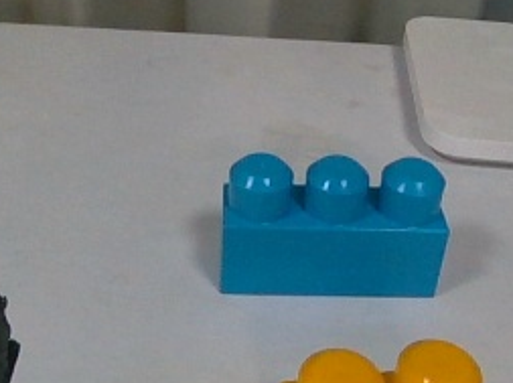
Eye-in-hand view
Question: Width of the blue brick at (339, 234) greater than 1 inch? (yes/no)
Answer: yes

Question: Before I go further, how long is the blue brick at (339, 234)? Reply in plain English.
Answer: Probably 3.7 inches.

